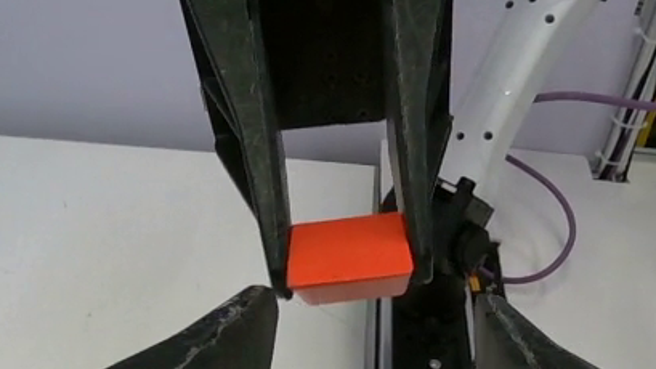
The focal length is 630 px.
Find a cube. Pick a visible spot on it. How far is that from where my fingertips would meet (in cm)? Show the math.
Where the fingertips would meet: pixel (370, 307), depth ≈ 14.9 cm
Cube: pixel (350, 259), depth ≈ 15.3 cm
Ahead = object depth - fingertip depth = 15.3 - 14.9 = 0.4 cm
Right of the fingertips ≈ -0.5 cm
Down from the fingertips ≈ -1.1 cm
Total distance = sqrt(ahead^2 + right^2 + down^2) = sqrt(0.4^2 + (-0.5)^2 + (-1.1)^2) = 1.3 cm
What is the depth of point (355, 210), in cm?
71.5
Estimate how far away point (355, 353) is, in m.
0.554
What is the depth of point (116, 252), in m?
0.621
